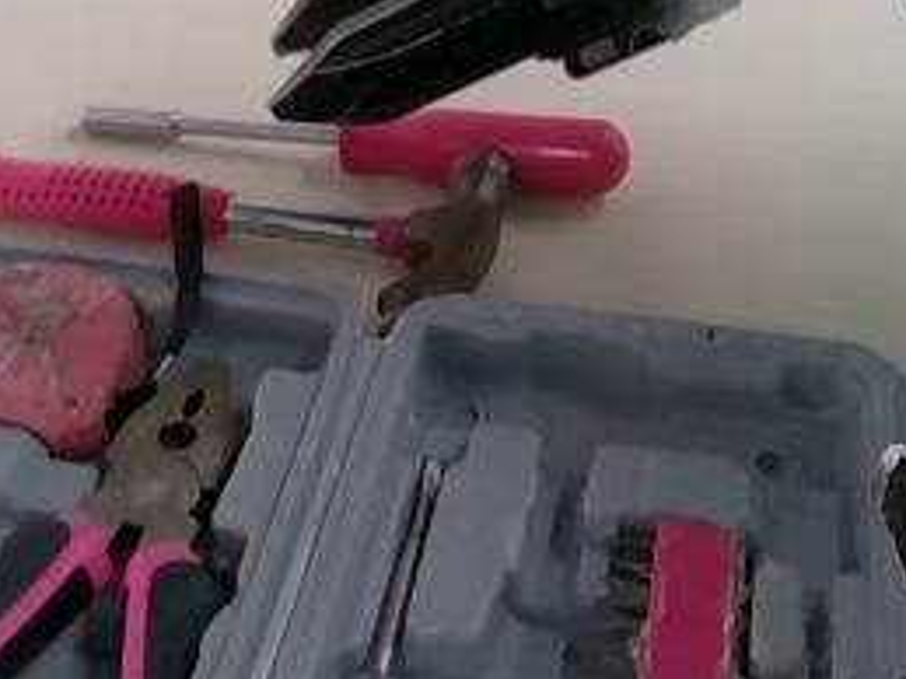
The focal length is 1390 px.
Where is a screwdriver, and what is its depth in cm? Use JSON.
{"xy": [557, 155], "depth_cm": 39.1}
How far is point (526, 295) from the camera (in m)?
0.365
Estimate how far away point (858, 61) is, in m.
0.439
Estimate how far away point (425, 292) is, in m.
0.355
